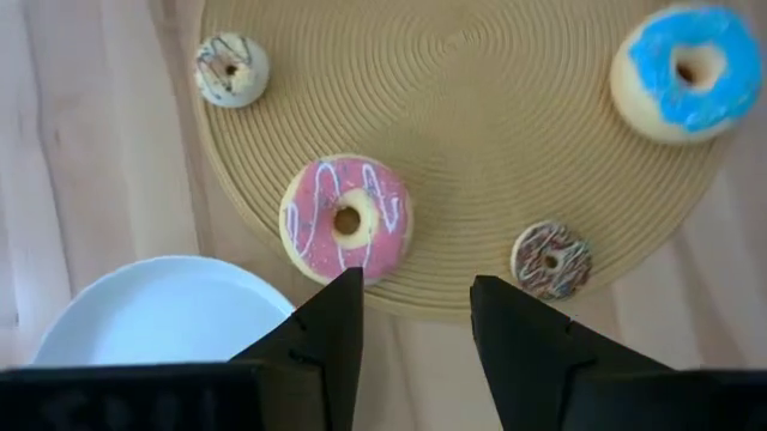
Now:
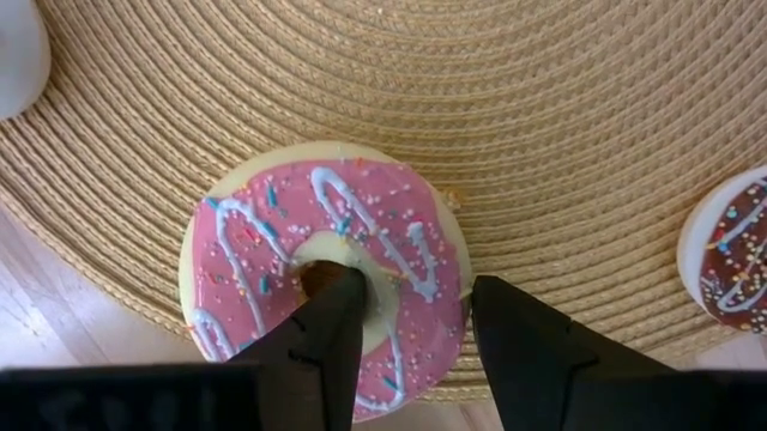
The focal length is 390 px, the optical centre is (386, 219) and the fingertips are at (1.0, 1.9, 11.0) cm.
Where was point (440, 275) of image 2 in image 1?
[398, 223]
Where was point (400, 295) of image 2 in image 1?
[379, 226]
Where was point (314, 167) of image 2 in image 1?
[365, 162]
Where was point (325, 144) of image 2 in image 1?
[371, 158]
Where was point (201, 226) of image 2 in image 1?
[311, 169]
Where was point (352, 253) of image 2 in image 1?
[366, 201]
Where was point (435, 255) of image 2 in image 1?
[398, 214]
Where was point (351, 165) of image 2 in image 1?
[379, 167]
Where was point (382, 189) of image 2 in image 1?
[388, 181]
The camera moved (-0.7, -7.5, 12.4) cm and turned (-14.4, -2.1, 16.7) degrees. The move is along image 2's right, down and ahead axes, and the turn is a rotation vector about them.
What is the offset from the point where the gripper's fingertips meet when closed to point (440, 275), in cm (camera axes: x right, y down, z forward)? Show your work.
Same point in image 1: (398, 223)
Lens distortion: small
Without the rotation = (398, 223) rotated by (14.4, 2.1, -16.7) degrees = (399, 119)
Disparity in y = 119 − 275 = -156 px
Pixels from centre = 119 − 219 = -100 px
Depth = (focal length × move down − pixels from centre × move ahead) ÷ disparity = (390 × (-7.5) − (-100) × 12.4) ÷ (-156) = (-2925 − (-1240)) ÷ (-156) = -1685 ÷ (-156) = 10.8 cm
Right of the camera = (x − centre x) × depth ÷ focal length = (440 − 386) × 10.8 ÷ 390 = 1.5 cm
Down from the camera = (y − centre y) × depth ÷ focal length = (275 − 219) × 10.8 ÷ 390 = 1.6 cm
From the fingertips = (right, down, depth) − fingertips = (1.5, 1.6, 10.8) − (1.0, 1.9, 11.0) = (0.5, -0.3, -0.2) cm
Would closing now pinch that exact spot? yes
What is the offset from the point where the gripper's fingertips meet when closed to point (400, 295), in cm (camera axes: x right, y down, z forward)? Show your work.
Same point in image 1: (379, 226)
Lens distortion: small
Without the rotation = (379, 226) rotated by (14.4, 2.1, -16.7) degrees = (381, 127)
Disparity in y = 127 − 295 = -168 px
Pixels from centre = 127 − 219 = -92 px
Depth = (focal length × move down − pixels from centre × move ahead) ÷ disparity = (390 × (-7.5) − (-92) × 12.4) ÷ (-168) = (-2925 − (-1140.8)) ÷ (-168) = -1784.2 ÷ (-168) = 10.6 cm
Right of the camera = (x − centre x) × depth ÷ focal length = (400 − 386) × 10.6 ÷ 390 = 0.4 cm
Down from the camera = (y − centre y) × depth ÷ focal length = (295 − 219) × 10.6 ÷ 390 = 2.1 cm
From the fingertips = (right, down, depth) − fingertips = (0.4, 2.1, 10.6) − (1.0, 1.9, 11.0) = (-0.6, 0.2, -0.4) cm
Would closing now pinch that exact spot? yes
